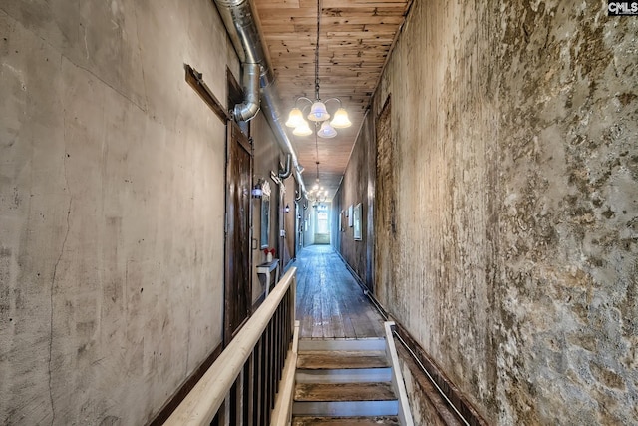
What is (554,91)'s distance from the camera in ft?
3.70

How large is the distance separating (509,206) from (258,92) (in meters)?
2.95

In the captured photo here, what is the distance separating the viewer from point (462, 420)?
1805mm

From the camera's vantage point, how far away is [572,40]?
105 cm

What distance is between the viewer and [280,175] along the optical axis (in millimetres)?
7559

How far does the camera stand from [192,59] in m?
2.32

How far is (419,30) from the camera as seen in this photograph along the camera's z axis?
2762mm

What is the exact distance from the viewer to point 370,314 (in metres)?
4.32

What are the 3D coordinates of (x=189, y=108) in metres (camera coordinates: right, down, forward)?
(-0.97, -0.79, 2.26)

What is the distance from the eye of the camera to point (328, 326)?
12.6 feet

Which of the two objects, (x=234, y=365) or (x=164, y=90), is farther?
(x=164, y=90)

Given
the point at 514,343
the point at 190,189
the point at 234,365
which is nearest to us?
the point at 234,365

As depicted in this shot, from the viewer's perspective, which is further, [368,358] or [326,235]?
[326,235]

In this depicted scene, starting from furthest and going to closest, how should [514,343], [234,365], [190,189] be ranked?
[190,189] → [514,343] → [234,365]

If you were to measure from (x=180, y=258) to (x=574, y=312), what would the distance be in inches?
83.1

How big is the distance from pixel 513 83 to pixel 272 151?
5593 mm

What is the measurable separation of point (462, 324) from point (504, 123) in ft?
3.93

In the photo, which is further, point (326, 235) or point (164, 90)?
point (326, 235)

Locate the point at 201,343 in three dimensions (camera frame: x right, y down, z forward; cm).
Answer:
(-95, 106, 245)

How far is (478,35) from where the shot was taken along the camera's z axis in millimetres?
1699

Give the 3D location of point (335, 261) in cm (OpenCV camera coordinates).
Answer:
(61, 182, 1125)

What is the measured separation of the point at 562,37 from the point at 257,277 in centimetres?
452

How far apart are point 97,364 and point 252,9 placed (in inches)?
113
